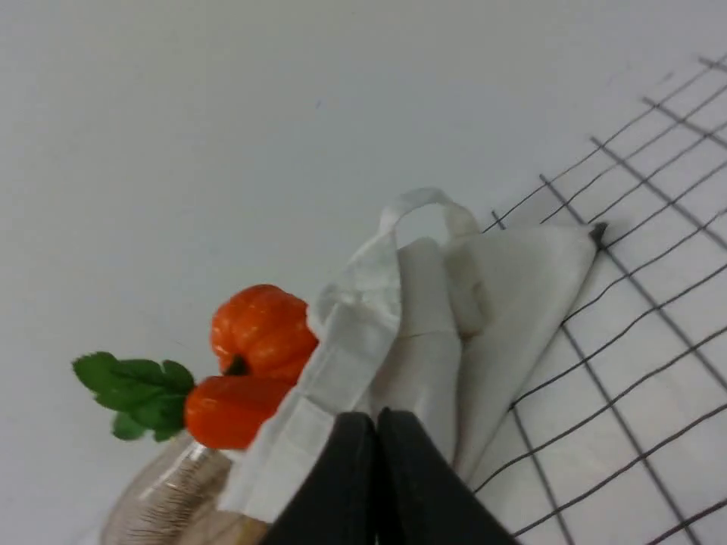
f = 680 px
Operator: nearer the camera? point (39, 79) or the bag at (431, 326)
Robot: the bag at (431, 326)
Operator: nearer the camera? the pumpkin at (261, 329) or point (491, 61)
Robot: the pumpkin at (261, 329)
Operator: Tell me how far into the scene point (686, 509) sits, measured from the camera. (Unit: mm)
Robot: Maybe 299 millimeters.
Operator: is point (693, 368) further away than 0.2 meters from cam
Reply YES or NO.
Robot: YES
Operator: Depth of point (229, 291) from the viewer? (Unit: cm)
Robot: Around 63.7 centimeters.
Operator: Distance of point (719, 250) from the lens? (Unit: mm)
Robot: I'd estimate 401 millimeters.
